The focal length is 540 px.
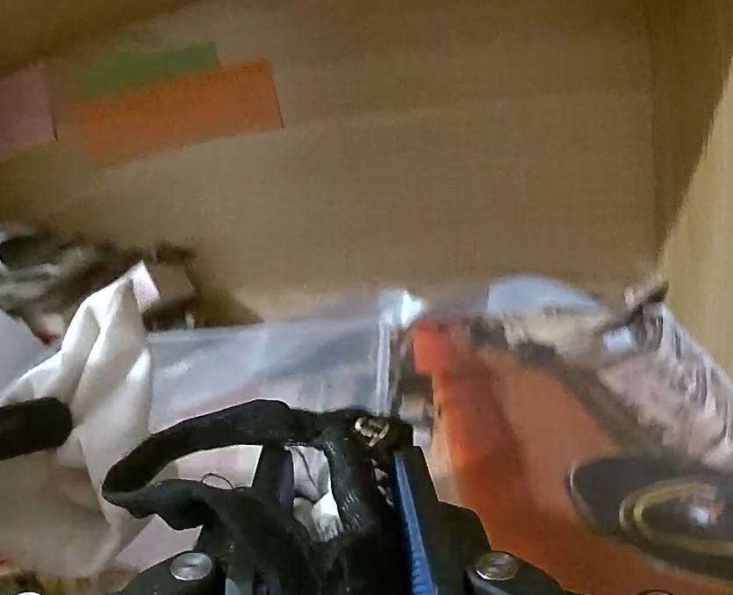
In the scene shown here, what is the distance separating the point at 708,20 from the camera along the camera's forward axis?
25.9cm

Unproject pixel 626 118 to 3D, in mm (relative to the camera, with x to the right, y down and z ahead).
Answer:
(215, -150, 396)

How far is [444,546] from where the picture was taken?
84 mm

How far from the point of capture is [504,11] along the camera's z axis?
0.380 metres

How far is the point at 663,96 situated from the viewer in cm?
36.4

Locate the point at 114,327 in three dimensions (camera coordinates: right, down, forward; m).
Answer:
(-0.094, 0.010, 0.188)

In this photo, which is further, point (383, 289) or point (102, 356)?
point (383, 289)

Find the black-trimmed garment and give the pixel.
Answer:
(317, 540)

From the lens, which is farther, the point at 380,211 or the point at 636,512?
the point at 380,211

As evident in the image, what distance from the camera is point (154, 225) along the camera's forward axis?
19.41 inches

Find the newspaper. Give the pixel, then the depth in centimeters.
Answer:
(659,498), 26.1 centimeters

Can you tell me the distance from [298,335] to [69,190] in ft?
0.940

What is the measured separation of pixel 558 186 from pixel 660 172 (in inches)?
3.58

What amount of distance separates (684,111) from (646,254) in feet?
0.474

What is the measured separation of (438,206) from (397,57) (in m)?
0.130

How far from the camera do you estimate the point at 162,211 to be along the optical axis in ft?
1.598

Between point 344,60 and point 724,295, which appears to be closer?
point 724,295

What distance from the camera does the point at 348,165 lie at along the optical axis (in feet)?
1.477

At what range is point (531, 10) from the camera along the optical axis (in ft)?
1.230
